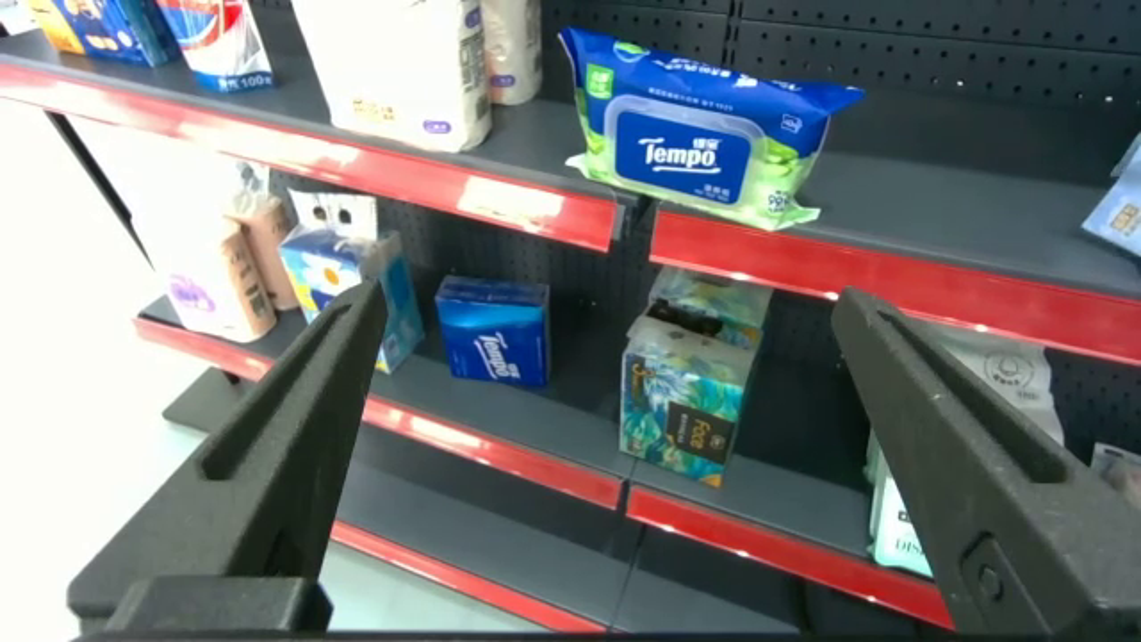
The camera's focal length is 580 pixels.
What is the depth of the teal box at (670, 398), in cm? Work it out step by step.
Physical size ≈ 13.3 cm
Endpoints: (622, 384), (739, 418)
Apparent size = √((739 - 622)² + (418 - 384)²) = 122 px
Depth = focal length · physical size / apparent size = 580 · 13.3 / 122 = 63.2 cm
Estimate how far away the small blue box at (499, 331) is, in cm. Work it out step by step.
Physical size ≈ 14.8 cm
Endpoints: (443, 326), (548, 336)
Apparent size = √((548 - 443)² + (336 - 326)²) = 105 px
Depth = focal length · physical size / apparent size = 580 · 14.8 / 105 = 81.8 cm
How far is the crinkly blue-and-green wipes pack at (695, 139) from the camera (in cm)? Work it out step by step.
Physical size ≈ 9.6 cm
Endpoints: (682, 202), (711, 66)
Apparent size = √((711 - 682)² + (202 - 66)²) = 139 px
Depth = focal length · physical size / apparent size = 580 · 9.6 / 139 = 40.1 cm
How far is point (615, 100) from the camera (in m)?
0.410
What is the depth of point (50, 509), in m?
1.355
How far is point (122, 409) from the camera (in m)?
1.493
